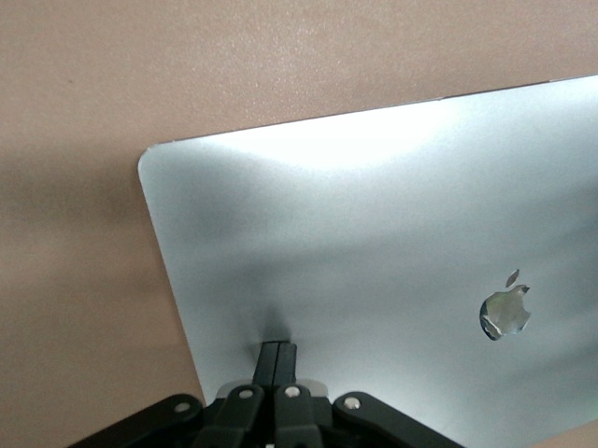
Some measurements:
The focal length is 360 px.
Question: From point (164, 250), how far is point (271, 28)? Give it in meters.
Answer: about 0.093 metres

Question: Tell me how far it is between point (166, 417) and point (67, 165). Give it in meters.
Answer: about 0.094 metres

Question: Please tell me the depth of point (166, 417) as seen from the camera. Give it in meters.
Answer: about 0.104 metres

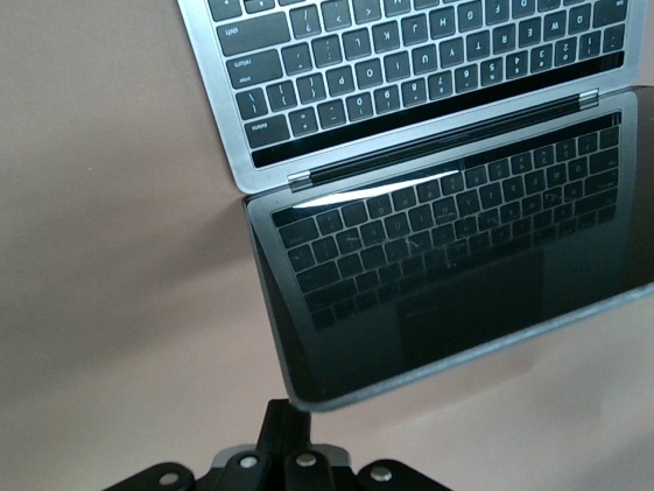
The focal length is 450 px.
Question: From point (304, 341), how far is point (258, 215)? Give it in meters.
Answer: about 0.137 metres

Question: Tell me how far it is between point (492, 477) and point (28, 110). Give it in meters.
Answer: about 0.563 metres

Question: Please tell me the depth of point (456, 96) as seen from the camera. Give it in meters.
Answer: about 0.306 metres

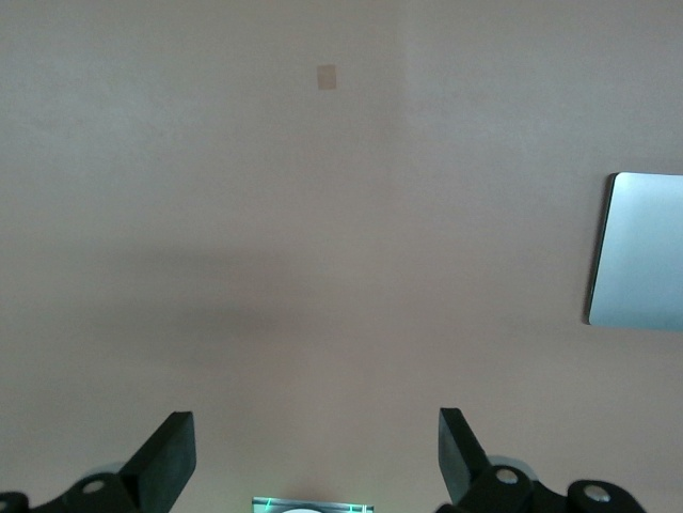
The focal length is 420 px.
Question: From point (109, 420), how far is point (423, 192)? Give it in meters.
Answer: about 0.593 metres

Question: Tell me how far it is between point (213, 224) and point (604, 460). Give it in meters.
Answer: about 0.677 metres

Question: Please tell me the depth of point (604, 460) as seen from the camera. Give it in meters.
Answer: about 0.622 metres

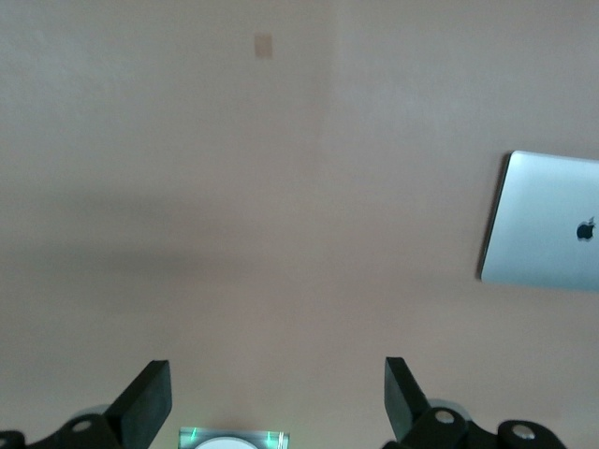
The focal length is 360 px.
Question: From point (344, 161), how far is point (41, 311)? Give it in meters.
Answer: about 0.534 metres

Question: Tell me how far it is between point (142, 135) and point (297, 219). Give it in meters.
Answer: about 0.255 metres

Question: Please tell me the depth of point (297, 219) as seen from the camera. Give it in meters.
Answer: about 0.559 metres

